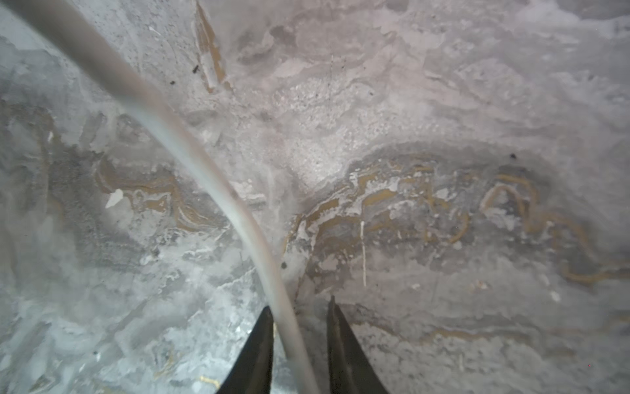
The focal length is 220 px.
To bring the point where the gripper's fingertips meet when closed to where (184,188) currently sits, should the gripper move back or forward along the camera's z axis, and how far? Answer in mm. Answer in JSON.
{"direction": "forward", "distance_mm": 22}

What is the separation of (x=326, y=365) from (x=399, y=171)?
0.086 m

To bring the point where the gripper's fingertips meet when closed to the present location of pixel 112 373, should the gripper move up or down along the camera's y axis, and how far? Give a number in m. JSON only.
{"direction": "down", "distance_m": 0.037}

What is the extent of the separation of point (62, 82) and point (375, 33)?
0.190 metres

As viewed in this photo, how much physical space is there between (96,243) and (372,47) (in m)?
0.176

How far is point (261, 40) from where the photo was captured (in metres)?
0.116

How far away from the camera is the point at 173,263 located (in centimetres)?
11.4

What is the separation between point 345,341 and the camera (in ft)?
0.235

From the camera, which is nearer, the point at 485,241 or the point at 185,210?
the point at 485,241

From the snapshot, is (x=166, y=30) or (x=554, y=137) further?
(x=166, y=30)

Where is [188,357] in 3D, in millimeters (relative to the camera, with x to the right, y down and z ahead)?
(-56, 75, 109)

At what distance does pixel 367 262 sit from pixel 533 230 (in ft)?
0.216

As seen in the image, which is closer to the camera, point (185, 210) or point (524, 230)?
point (524, 230)

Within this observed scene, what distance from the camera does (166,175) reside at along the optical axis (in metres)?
0.119

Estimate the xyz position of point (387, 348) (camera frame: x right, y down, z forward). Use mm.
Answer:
(36, 61, 93)

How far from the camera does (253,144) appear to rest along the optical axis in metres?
0.112

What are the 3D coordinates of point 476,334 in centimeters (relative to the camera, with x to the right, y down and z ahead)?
(7.0, 5.2, 8.8)

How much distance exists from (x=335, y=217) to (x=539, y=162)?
0.085m

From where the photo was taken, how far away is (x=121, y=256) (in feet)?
0.394

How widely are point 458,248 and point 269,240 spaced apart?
0.083m

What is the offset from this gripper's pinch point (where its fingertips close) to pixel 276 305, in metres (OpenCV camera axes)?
(-0.013, -0.003, 0.005)

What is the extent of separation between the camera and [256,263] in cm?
10.6

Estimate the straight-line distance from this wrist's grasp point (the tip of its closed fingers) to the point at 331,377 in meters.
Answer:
0.022

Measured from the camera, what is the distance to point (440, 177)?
9.5 cm

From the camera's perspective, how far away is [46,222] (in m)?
0.131
